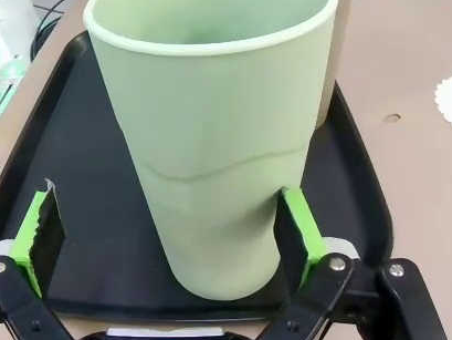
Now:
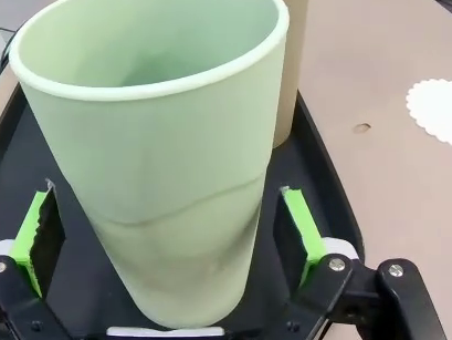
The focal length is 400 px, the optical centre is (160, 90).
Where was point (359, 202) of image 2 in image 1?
[389, 188]
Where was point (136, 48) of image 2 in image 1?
[204, 25]
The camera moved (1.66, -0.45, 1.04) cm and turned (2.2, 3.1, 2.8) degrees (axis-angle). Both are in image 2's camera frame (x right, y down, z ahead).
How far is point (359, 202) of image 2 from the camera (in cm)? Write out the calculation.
Match in image 1: (389, 188)
Lens distortion: too large to triangulate
Estimated depth: about 23.7 cm
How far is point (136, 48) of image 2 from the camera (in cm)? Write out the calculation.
Match in image 1: (204, 25)
Lens distortion: small
Corrected for the turn = (204, 25) rotated by (-2.2, -3.1, -2.8) degrees = (179, 39)
Disparity in x = 179 - 136 = 43 px
Pixels from centre = 179 - 160 = 19 px
Depth = (focal length * move right - pixels from centre * move ahead) / disparity = (400 * 1.66 - 19 * 1.04) / 43 = (664 - 19.76) / 43 = 644.24 / 43 = 15.0 cm
